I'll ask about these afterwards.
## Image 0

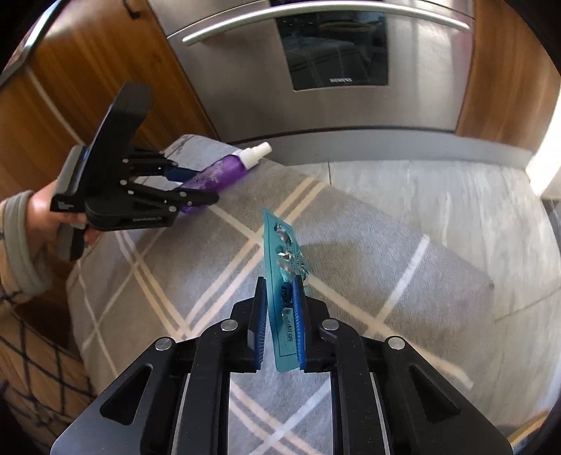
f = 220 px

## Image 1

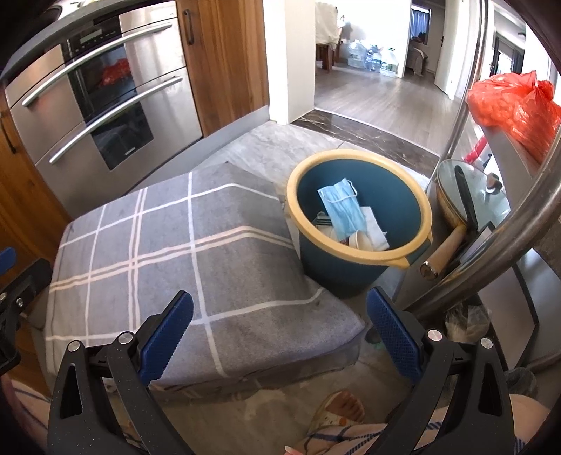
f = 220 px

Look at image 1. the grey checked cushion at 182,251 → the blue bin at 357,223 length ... 31.9 cm
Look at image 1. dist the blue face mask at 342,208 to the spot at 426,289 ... 25.1 cm
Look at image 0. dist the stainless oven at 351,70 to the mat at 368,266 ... 36.3 cm
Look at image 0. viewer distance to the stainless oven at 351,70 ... 30.4 cm
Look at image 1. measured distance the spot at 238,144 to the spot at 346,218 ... 71.9 cm
